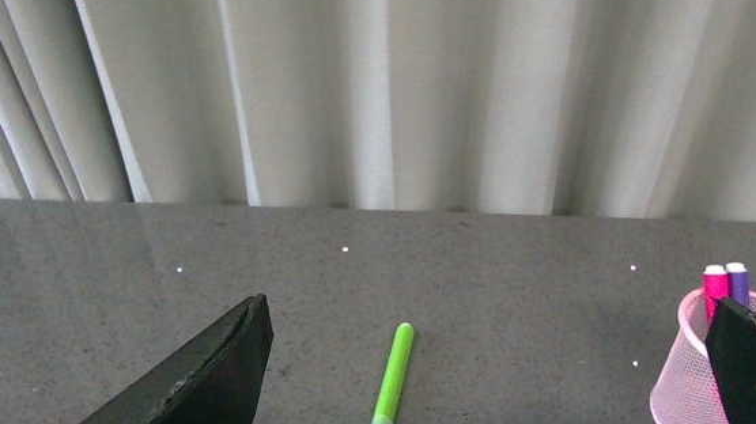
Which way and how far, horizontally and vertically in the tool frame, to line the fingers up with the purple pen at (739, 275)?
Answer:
right by 19.6 centimetres / down by 15.3 centimetres
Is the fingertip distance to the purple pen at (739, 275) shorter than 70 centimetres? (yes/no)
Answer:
yes
